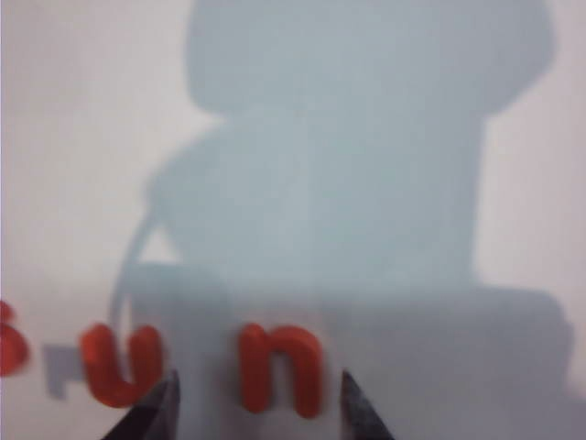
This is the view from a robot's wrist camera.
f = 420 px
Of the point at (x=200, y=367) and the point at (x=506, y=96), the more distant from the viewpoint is the point at (x=200, y=367).
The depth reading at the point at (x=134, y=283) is 11.4 centimeters.
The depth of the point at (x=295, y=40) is 9.4 centimeters.
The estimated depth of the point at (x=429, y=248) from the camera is 10.0 centimeters.
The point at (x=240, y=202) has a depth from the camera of 10.4 centimeters.
